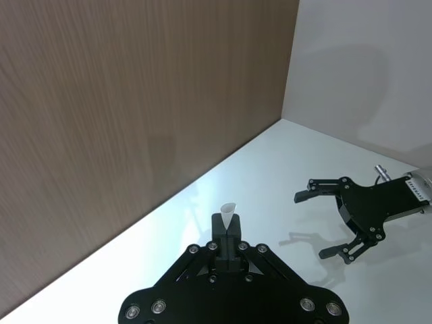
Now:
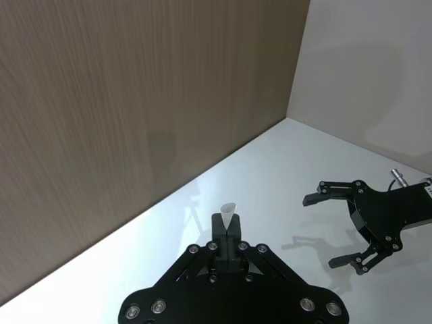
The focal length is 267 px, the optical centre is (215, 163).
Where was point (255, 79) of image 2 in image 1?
[249, 83]
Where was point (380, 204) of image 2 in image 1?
[365, 198]
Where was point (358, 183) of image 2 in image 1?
[344, 180]
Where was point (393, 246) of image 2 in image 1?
[377, 236]
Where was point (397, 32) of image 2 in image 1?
[382, 34]
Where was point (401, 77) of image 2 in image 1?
[389, 76]
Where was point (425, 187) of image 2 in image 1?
[406, 181]
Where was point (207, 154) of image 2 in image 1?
[205, 156]
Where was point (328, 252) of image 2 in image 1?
[323, 246]
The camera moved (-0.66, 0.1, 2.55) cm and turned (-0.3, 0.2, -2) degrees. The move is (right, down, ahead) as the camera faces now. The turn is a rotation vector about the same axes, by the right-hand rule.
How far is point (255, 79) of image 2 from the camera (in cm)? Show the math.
In image 1: (249, 83)
Lens distortion: small
With the camera's turn undone = (249, 83) rotated by (0.3, -0.2, 2) degrees = (251, 83)
Shift in x = 251 - 255 = -4 px, too small to triangulate
Depth by eye ≈ 61.7 cm
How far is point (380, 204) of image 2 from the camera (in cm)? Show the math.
In image 1: (365, 198)
Lens distortion: small
With the camera's turn undone = (365, 198) rotated by (0.3, -0.2, 2) degrees = (362, 202)
Shift in x = 362 - 380 = -18 px
Pixels from centre = 362 - 215 = 147 px
Depth = (focal length × move right - pixels from centre × move ahead) / shift = (267 × (-0.66) - 147 × 2.55) / (-18) = (-176.22 - 374.85) / (-18) = -551.07 / (-18) = 30.6 cm
